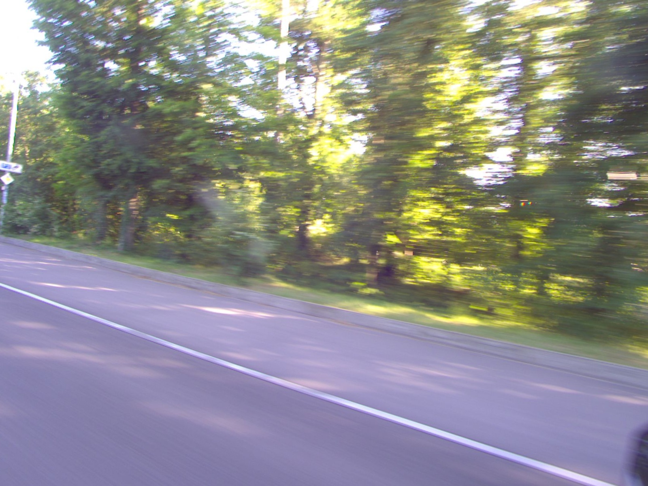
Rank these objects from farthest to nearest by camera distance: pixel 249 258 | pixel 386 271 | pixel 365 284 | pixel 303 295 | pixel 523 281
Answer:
pixel 386 271 → pixel 365 284 → pixel 249 258 → pixel 303 295 → pixel 523 281

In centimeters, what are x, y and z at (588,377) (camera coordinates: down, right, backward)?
(231, 470, -729)

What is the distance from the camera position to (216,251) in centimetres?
1477

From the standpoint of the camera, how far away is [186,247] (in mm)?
16901

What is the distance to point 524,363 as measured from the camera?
25.5ft

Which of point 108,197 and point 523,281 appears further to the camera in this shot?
point 108,197

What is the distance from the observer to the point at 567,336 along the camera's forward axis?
8729 millimetres

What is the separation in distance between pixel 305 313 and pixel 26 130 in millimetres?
26756

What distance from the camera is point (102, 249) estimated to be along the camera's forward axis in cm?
1750

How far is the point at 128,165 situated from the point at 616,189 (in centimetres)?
1570

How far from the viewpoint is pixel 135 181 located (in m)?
17.1

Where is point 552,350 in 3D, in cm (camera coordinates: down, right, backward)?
(204, 446, -800)

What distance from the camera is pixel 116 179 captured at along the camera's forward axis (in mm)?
16320

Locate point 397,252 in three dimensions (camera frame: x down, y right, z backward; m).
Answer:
(0.46, 3.54, -19.69)

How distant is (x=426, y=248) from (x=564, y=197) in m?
13.4

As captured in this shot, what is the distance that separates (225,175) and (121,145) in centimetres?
477

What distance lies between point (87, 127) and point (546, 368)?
18.4 metres

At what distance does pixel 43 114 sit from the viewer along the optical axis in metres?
24.2

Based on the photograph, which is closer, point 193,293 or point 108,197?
point 193,293

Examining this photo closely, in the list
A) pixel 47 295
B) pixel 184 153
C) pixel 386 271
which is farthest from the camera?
pixel 386 271

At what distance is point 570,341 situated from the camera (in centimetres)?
852

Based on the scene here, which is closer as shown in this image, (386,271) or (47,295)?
(47,295)

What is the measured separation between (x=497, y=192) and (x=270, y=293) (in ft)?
21.1
